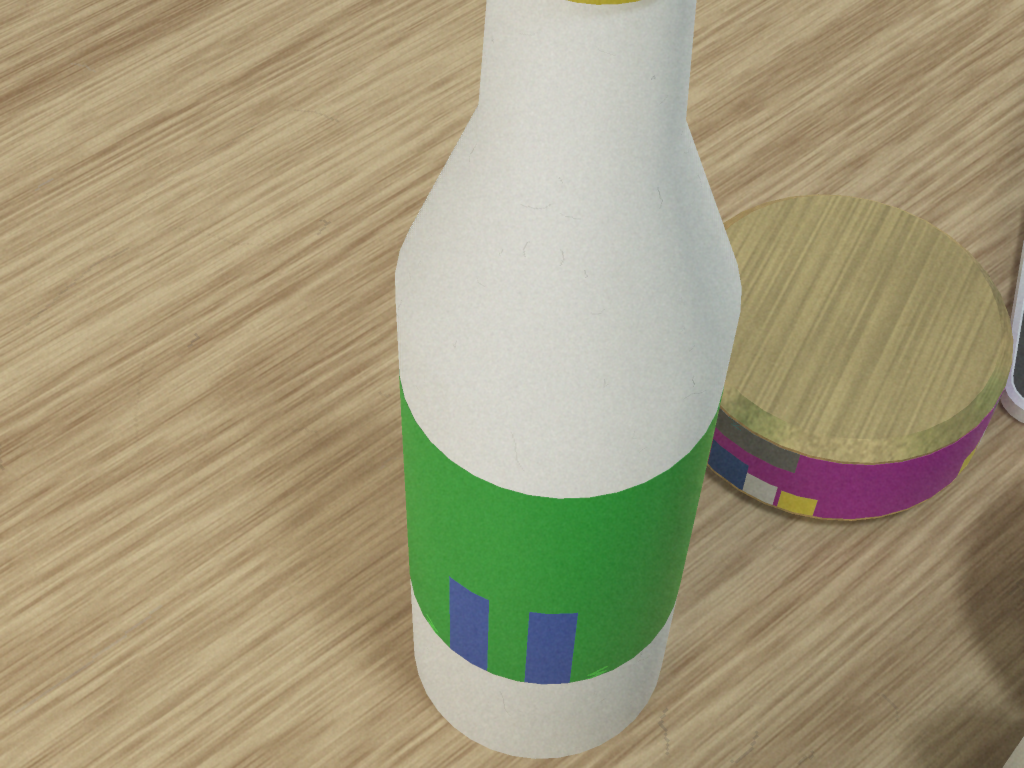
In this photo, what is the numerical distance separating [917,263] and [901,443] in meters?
0.06

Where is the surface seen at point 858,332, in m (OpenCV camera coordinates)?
(0.086, -0.013, 0.413)

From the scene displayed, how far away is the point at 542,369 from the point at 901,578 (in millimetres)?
181

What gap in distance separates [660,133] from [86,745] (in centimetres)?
22.0

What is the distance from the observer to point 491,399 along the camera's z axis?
27.1cm

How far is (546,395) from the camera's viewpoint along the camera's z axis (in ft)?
0.88

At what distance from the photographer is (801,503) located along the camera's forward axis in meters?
0.41

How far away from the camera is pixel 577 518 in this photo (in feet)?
0.97

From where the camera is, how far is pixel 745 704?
1.288 feet

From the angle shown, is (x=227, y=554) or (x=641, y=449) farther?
(x=227, y=554)

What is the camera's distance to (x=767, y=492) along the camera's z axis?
41.5cm

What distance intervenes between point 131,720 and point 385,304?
0.441 ft

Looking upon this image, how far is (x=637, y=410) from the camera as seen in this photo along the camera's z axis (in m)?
0.27

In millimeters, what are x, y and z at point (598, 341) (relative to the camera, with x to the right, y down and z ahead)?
(14, -7, 262)

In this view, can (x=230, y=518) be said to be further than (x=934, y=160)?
No

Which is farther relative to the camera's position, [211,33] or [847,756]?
[211,33]

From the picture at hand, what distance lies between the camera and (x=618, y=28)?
222 millimetres
